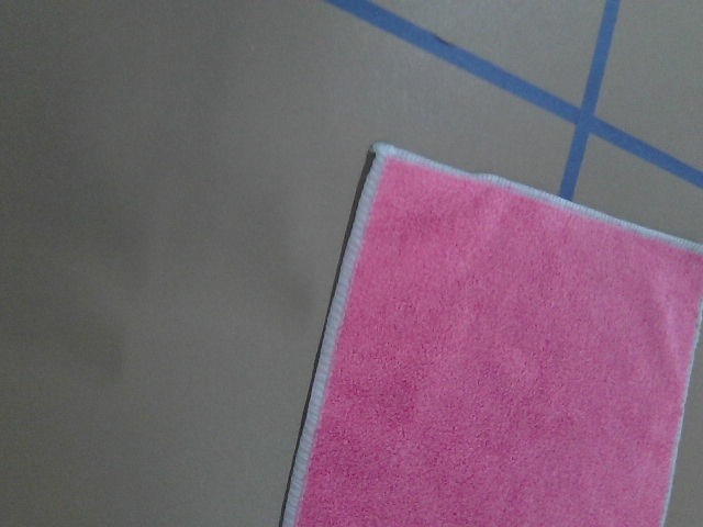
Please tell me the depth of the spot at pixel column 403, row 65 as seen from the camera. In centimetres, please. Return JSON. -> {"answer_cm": 24.5}
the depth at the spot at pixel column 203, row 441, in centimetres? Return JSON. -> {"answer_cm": 21.8}
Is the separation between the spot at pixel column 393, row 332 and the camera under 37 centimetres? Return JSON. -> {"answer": true}
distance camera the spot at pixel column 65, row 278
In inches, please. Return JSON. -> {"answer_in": 7.8}
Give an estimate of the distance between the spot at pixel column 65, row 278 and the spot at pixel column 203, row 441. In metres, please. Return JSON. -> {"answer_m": 0.088}
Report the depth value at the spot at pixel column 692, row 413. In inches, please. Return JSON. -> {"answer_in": 12.5}
